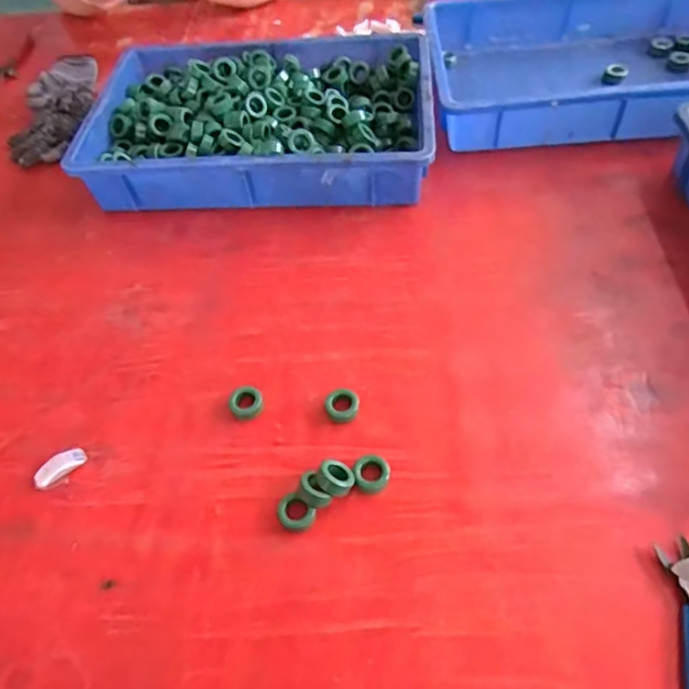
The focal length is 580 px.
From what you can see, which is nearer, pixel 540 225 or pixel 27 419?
pixel 27 419

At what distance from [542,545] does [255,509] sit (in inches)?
9.11

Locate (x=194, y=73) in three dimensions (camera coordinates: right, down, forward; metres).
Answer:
(-0.203, -0.365, 0.777)

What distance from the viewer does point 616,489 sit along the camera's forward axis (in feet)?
1.561

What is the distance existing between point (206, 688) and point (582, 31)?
96.7cm

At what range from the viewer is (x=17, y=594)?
0.452m

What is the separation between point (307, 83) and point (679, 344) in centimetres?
56.1

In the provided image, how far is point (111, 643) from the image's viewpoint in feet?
1.408

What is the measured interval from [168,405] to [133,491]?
87 millimetres

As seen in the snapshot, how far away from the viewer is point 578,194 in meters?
0.698

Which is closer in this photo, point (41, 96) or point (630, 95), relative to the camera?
point (630, 95)

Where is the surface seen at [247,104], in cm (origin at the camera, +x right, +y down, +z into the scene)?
(-12.3, -30.4, 72.8)

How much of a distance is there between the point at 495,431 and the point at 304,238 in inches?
12.68

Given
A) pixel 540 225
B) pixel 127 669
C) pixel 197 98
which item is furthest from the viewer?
pixel 197 98

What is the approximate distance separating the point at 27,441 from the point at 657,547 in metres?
0.541

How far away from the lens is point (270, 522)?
47.3 cm

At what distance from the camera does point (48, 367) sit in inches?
23.01

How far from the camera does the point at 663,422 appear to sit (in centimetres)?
50.4

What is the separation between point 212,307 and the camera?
2.044 feet

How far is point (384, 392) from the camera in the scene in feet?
1.788

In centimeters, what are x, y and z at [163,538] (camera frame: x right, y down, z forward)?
(-14.8, 16.0, 47.5)

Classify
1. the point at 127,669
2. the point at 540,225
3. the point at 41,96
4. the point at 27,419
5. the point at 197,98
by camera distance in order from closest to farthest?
the point at 127,669, the point at 27,419, the point at 540,225, the point at 197,98, the point at 41,96

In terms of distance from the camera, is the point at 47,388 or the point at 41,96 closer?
the point at 47,388
